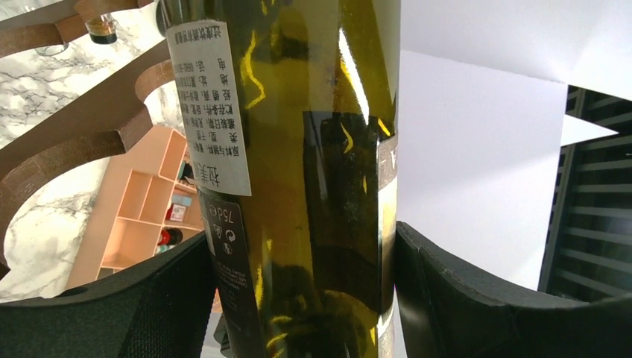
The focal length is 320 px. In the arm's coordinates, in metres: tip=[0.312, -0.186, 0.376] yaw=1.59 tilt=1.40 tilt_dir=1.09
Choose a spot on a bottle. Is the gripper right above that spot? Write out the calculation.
Bottle: at (313, 186)
Spot straight below the gripper: (65, 177)
Gap right in the picture: about 0.005 m
Gap up in the picture: about 0.067 m, ignoring height (the point only appears below the landing spot because of the viewpoint)
Picture right, in the arm's axes = (cos(yaw), sin(yaw)) = (cos(1.59), sin(1.59)) = (-0.019, 1.000)
Picture up, in the arm's axes = (-sin(yaw), cos(yaw)) = (-1.000, -0.019)
Move = gap right * picture right + gap up * picture up = 0.005 * (-0.019, 1.000) + 0.067 * (-1.000, -0.019) = (-0.067, 0.004) m
Target = tip + move = (0.312, -0.186) + (-0.067, 0.004) = (0.245, -0.182) m
Distance to move = sqrt((-0.067)^2 + 0.004^2) = 0.067 m
Lined up (within 0.02 m)? 0.067 >= 0.02, so no
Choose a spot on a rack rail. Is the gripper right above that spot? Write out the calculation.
Rack rail: at (74, 149)
Spot straight below the gripper: (65, 177)
Gap right in the picture: about 0.014 m
Gap up in the picture: about 0.006 m
Picture right, in the arm's axes = (cos(yaw), sin(yaw)) = (cos(1.59), sin(1.59)) = (-0.019, 1.000)
Picture up, in the arm's axes = (-sin(yaw), cos(yaw)) = (-1.000, -0.019)
Move = gap right * picture right + gap up * picture up = 0.014 * (-0.019, 1.000) + 0.006 * (-1.000, -0.019) = (-0.006, 0.014) m
Target = tip + move = (0.312, -0.186) + (-0.006, 0.014) = (0.306, -0.172) m
Distance to move = sqrt((-0.006)^2 + 0.014^2) = 0.015 m
Lined up (within 0.02 m)? 0.015 < 0.02, so yes
